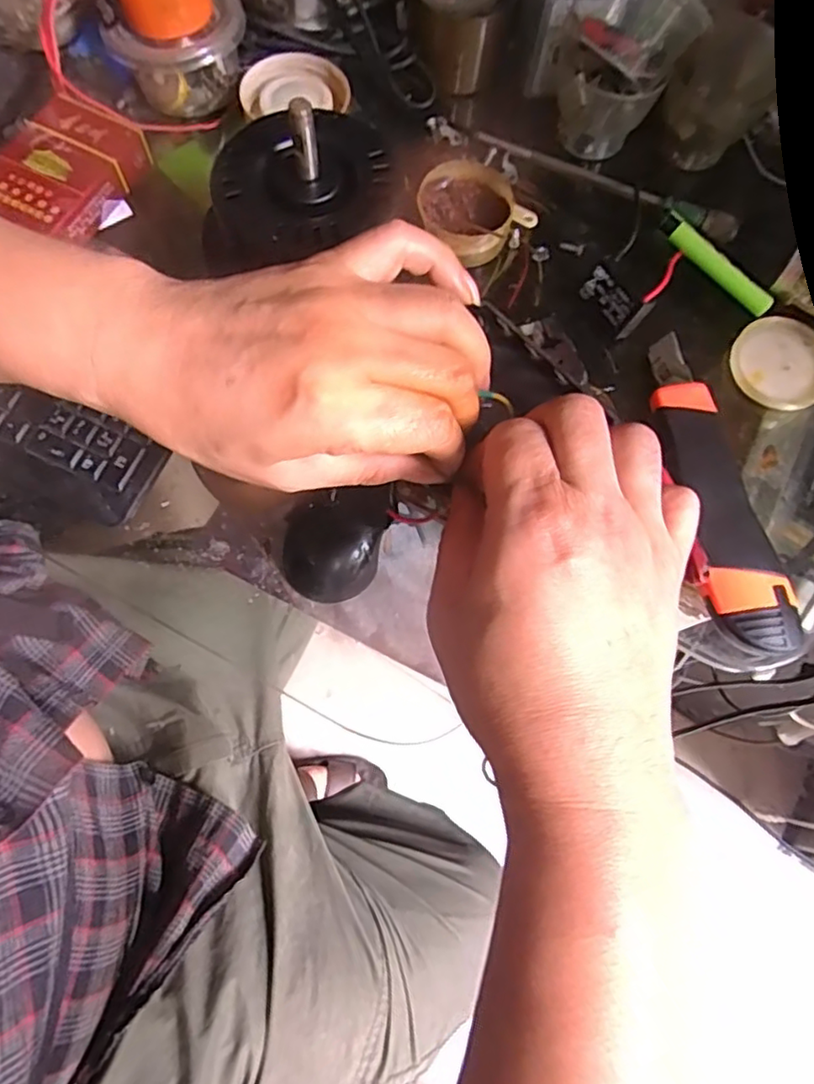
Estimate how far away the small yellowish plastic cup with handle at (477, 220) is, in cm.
36.0
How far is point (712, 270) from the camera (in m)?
0.346
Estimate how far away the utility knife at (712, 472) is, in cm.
31.8
